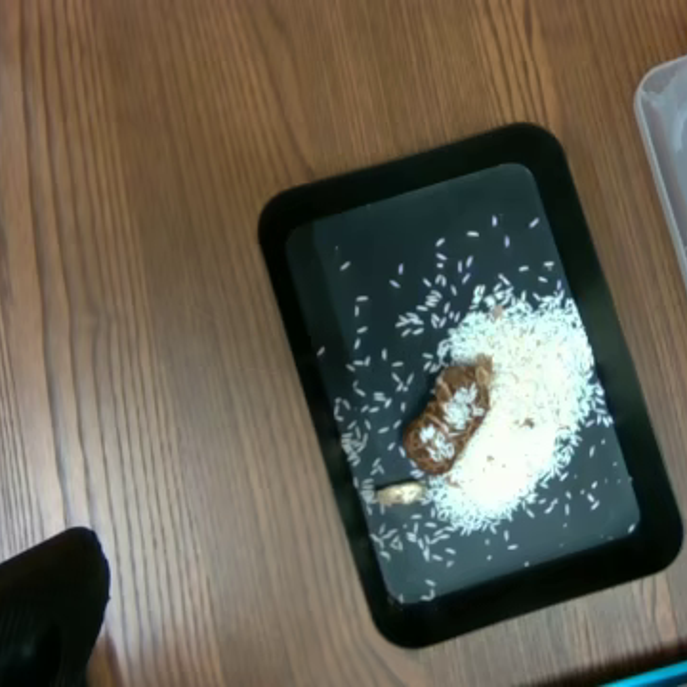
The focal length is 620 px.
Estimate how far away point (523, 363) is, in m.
0.391
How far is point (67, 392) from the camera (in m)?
0.390
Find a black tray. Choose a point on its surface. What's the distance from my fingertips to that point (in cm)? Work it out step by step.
Where the fingertips would meet: at (399, 565), depth ≈ 9.5 cm
Black tray: at (353, 226), depth ≈ 39.6 cm
Ahead = object depth − fingertip depth = 39.6 − 9.5 = 30.1 cm
Right of the fingertips ≈ -3.2 cm
Down from the fingertips ≈ -11.0 cm
Straight-line distance = √(ahead² + right² + down²) = √(30.1² + (-3.2)² + (-11.0)²) = 32.2 cm
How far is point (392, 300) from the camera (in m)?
0.394
